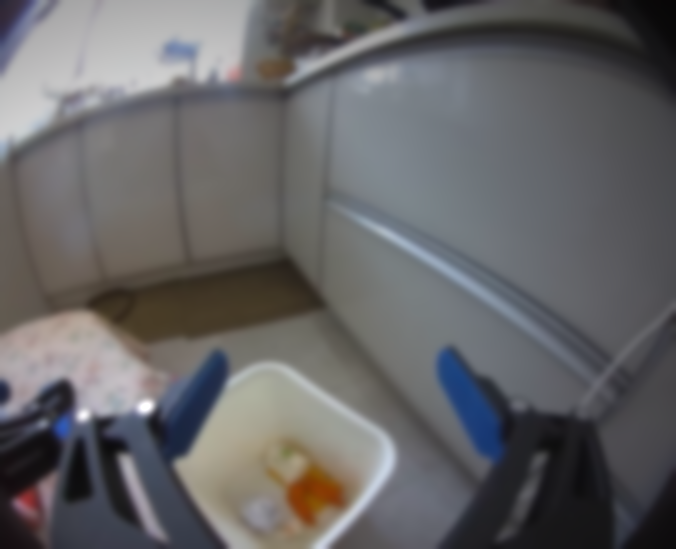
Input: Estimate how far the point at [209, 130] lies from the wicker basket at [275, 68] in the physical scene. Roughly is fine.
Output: 36 centimetres
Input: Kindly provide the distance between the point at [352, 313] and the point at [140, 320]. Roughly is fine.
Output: 73 centimetres
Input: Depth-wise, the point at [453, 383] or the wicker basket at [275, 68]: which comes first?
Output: The point at [453, 383]
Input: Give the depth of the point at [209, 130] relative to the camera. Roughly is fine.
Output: 73 centimetres
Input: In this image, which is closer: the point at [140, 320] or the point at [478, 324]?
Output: The point at [478, 324]
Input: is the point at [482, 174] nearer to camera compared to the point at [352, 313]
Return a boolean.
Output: True
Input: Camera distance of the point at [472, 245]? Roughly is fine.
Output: 30 centimetres
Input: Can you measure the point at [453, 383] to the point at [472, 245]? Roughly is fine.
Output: 27 centimetres
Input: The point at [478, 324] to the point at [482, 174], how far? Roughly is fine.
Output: 19 centimetres
